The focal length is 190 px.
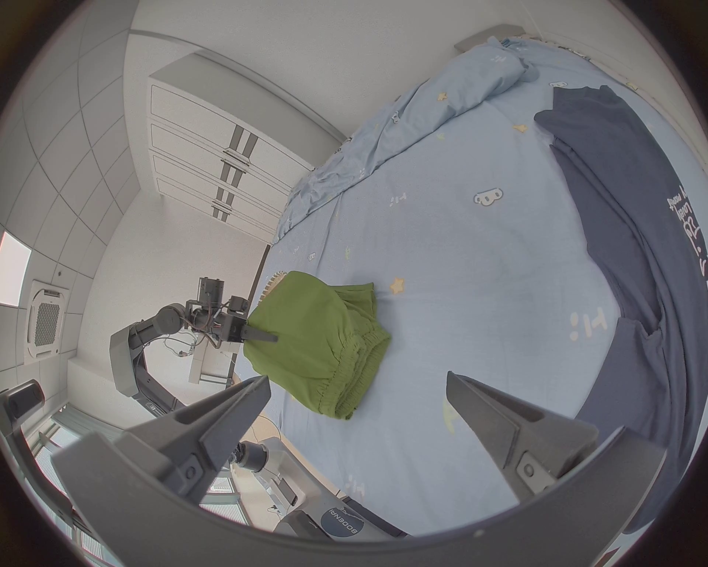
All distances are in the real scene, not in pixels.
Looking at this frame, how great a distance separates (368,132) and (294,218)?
62.6 centimetres

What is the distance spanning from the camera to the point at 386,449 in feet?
0.82

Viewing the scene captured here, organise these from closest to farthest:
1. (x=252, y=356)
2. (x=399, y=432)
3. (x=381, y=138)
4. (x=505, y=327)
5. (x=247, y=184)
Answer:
(x=505, y=327) < (x=399, y=432) < (x=252, y=356) < (x=381, y=138) < (x=247, y=184)

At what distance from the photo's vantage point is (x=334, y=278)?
0.55 metres

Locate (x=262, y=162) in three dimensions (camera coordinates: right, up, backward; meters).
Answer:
(-0.708, 0.953, -1.256)

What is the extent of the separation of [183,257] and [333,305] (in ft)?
10.29

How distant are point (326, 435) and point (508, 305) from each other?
0.42 meters

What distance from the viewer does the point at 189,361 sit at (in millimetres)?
2357

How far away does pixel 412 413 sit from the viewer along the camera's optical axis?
0.25 metres

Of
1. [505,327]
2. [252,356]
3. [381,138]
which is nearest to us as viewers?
[505,327]

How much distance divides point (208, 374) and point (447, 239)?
3.87 m

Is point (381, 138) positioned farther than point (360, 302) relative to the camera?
Yes

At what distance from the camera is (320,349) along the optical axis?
34.1 cm

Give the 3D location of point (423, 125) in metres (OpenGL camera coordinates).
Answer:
(0.214, 0.479, -0.454)

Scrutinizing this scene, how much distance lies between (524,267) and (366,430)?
36.2 centimetres

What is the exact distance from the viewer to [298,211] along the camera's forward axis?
3.336 feet

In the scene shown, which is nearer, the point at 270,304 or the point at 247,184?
the point at 270,304

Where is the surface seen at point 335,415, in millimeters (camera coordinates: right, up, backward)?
(-31, -226, -292)

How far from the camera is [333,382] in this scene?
1.014 ft

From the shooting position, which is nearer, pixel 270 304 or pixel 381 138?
pixel 270 304

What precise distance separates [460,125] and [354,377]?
650 mm

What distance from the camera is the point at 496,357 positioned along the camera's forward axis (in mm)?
199

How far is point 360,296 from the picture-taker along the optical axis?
391 millimetres
